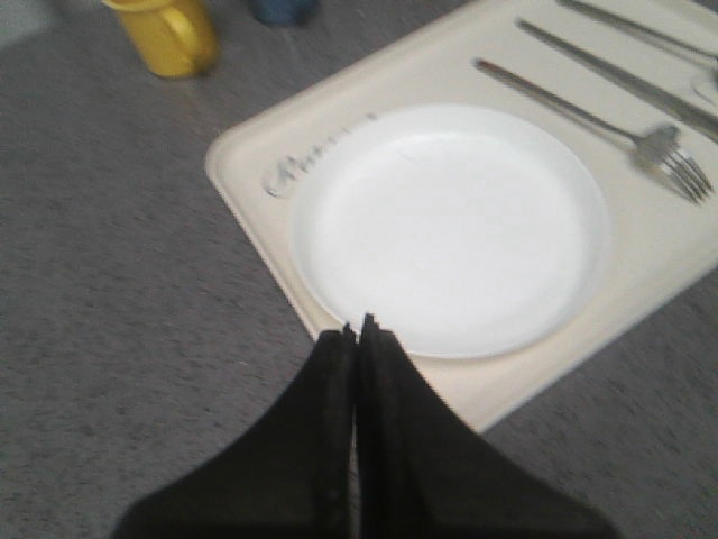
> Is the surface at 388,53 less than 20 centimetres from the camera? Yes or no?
No.
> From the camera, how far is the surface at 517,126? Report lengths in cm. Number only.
37.3
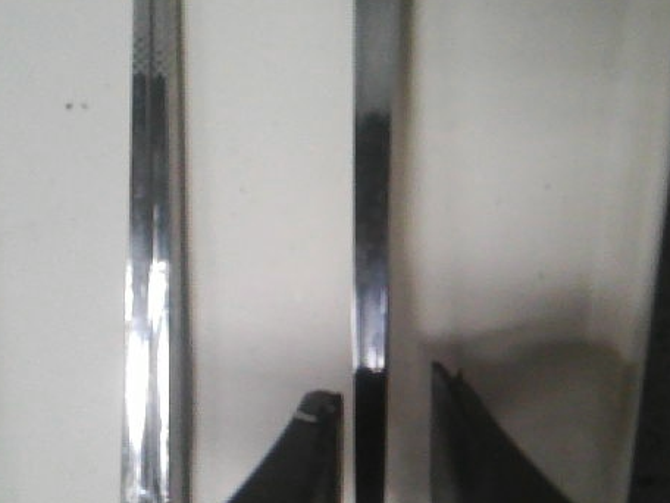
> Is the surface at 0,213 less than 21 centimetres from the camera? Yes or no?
Yes.
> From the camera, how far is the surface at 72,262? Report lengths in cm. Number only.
15.6
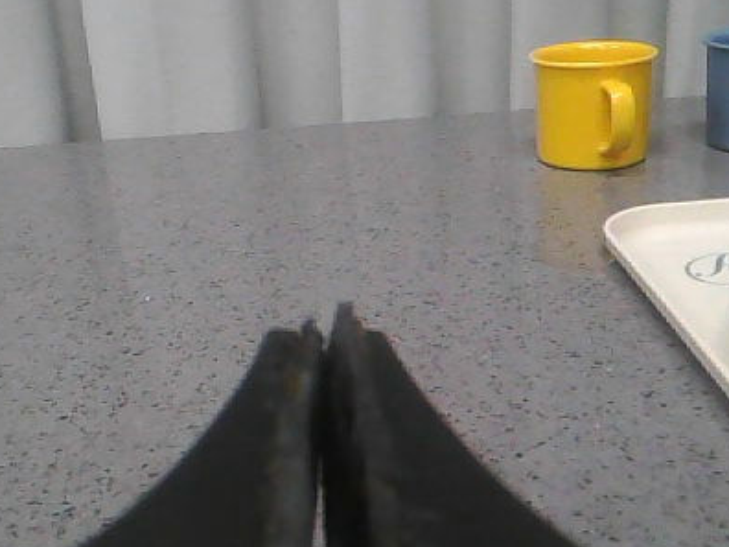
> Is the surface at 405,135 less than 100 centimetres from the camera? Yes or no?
Yes.
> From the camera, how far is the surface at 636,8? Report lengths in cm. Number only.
71.1
